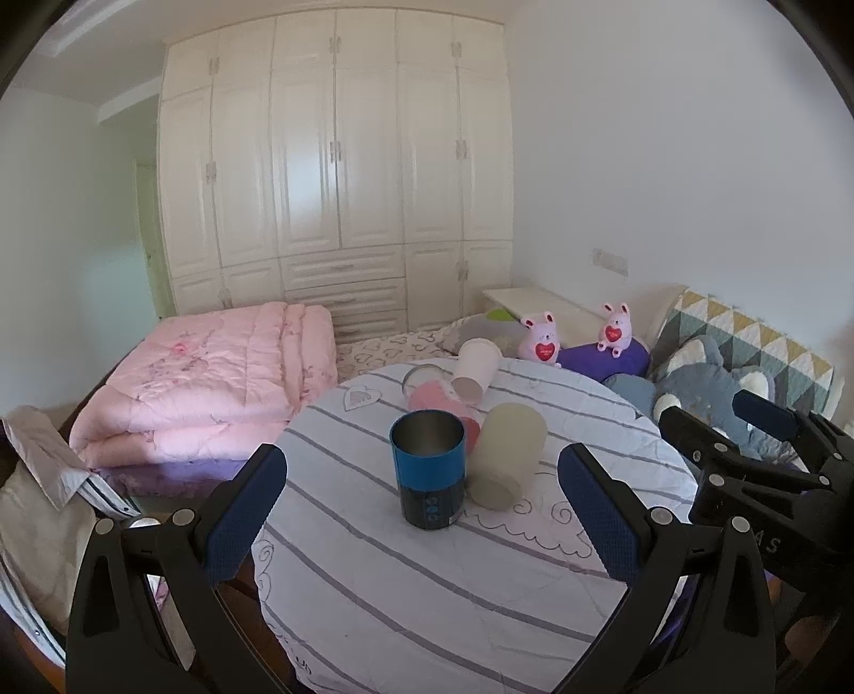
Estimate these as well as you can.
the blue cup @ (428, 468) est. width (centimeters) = 5.9
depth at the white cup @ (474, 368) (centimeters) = 47.0
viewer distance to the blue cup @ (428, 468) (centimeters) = 24.4
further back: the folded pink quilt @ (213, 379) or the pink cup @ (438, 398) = folded pink quilt
